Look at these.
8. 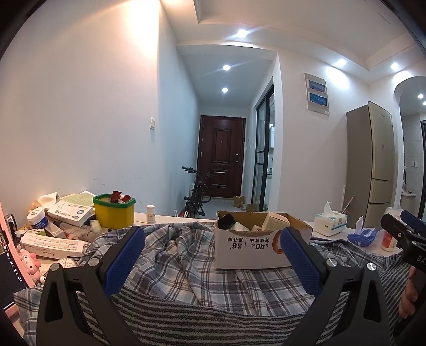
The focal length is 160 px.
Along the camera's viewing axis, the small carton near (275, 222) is 31.7cm out.
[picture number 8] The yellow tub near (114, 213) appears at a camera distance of 41.3cm.
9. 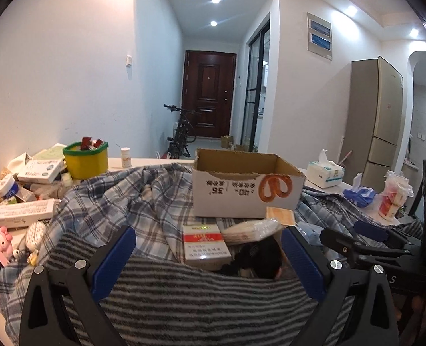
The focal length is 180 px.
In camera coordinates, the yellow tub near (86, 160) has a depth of 37.2cm.
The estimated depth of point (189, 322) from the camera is 10.9cm.
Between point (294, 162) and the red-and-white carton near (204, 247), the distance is 171.3cm.
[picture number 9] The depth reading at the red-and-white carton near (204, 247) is 21.1cm.
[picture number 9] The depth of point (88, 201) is 28.2cm.
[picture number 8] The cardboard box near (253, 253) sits 30.1cm from the camera.
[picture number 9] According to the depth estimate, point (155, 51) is 158.4cm from the camera.
